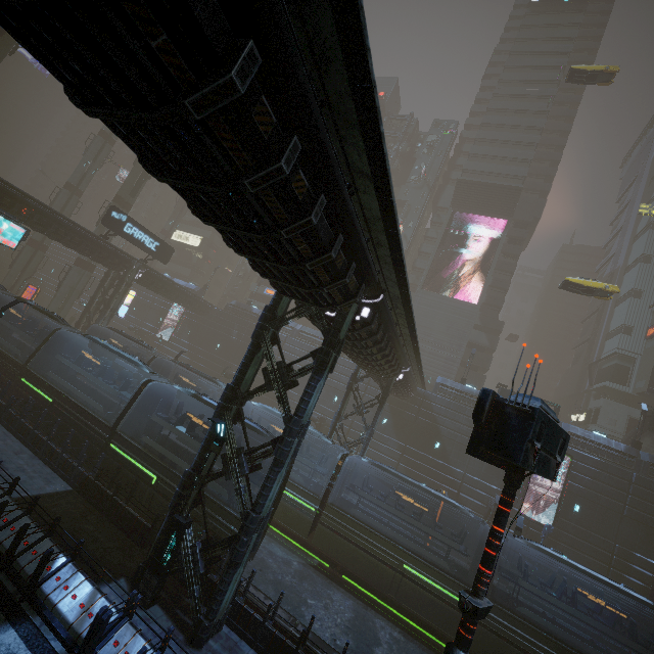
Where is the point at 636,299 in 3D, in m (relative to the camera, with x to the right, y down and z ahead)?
(45.91, -4.02, 48.56)

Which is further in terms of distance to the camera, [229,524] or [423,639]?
[423,639]

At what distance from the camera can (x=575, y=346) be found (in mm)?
65688

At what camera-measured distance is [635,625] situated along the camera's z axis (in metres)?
13.6

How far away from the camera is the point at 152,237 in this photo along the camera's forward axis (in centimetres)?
3303

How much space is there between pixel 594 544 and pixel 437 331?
27.3 m

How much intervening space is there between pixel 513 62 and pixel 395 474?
6855cm

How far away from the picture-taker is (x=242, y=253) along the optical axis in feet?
26.8

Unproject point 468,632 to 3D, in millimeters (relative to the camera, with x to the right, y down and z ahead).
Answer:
(3030, 6530, 7000)

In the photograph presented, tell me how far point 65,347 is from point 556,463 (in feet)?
78.0

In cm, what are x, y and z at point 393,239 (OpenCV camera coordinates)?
(175, -229, 856)

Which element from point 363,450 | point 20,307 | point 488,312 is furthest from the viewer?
point 488,312

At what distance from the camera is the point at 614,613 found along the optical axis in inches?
551

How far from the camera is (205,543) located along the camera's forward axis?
10.6 meters

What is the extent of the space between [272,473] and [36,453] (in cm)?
1237

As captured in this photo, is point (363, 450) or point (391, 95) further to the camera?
point (391, 95)

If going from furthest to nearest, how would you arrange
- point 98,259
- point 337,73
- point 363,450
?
point 98,259, point 363,450, point 337,73

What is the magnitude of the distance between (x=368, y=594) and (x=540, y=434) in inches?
611

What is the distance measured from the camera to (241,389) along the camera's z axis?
11.4m

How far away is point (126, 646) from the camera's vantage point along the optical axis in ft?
25.1

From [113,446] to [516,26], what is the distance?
93053 mm

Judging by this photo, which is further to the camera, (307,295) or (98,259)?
(98,259)

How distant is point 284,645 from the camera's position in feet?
31.4
